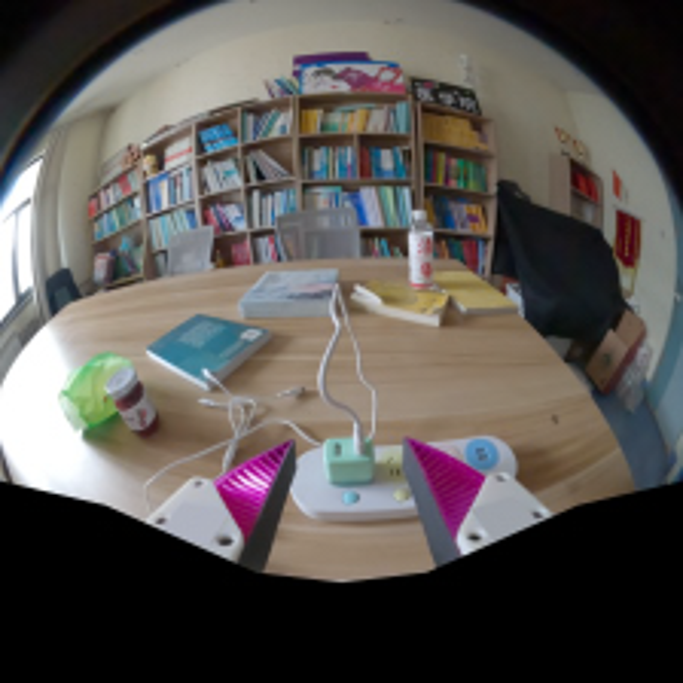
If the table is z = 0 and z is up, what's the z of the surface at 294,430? 0.0 in
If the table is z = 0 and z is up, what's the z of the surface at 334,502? 1.2 in
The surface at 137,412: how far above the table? 1.8 in
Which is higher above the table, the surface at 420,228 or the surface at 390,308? the surface at 420,228
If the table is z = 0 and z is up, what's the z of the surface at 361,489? 1.3 in
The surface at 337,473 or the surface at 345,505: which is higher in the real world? the surface at 337,473
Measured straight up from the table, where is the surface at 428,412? 0.0 in
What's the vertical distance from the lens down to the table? 10.1 in
